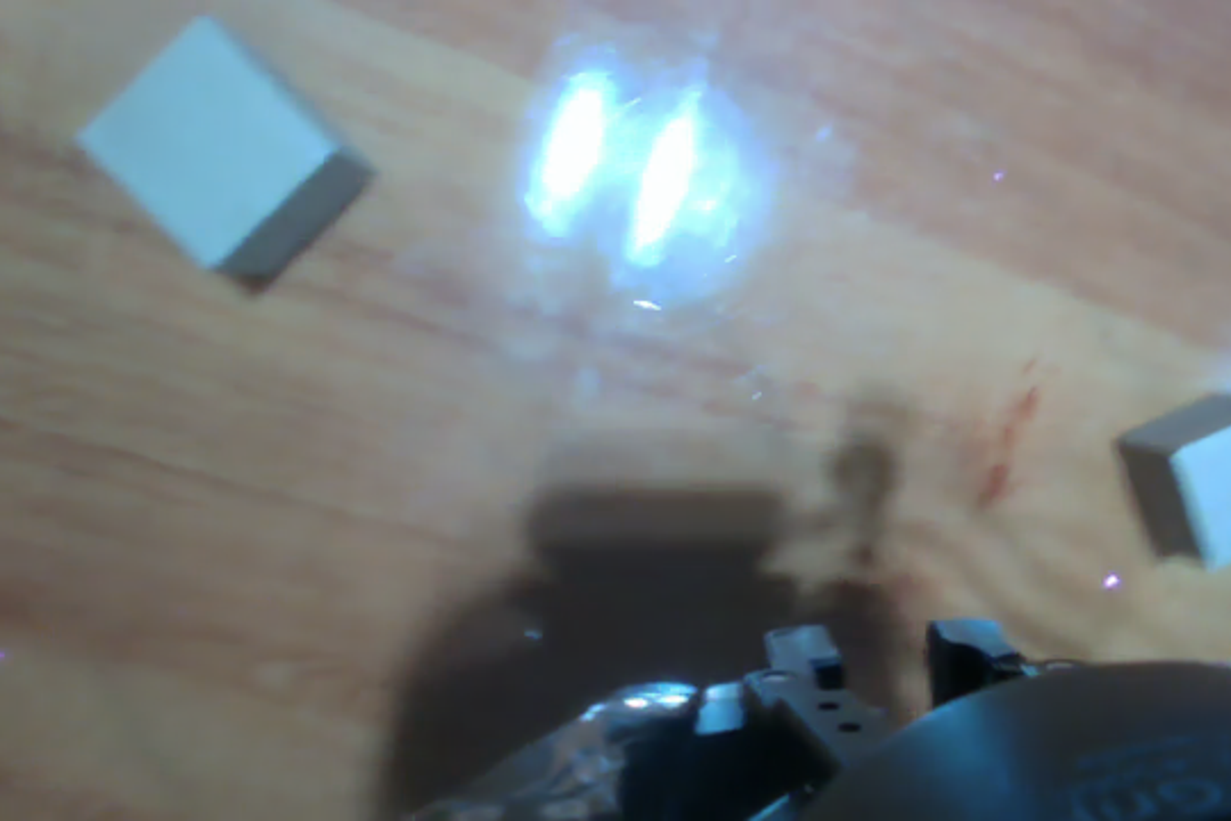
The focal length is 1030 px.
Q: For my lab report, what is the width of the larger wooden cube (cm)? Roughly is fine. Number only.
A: 8
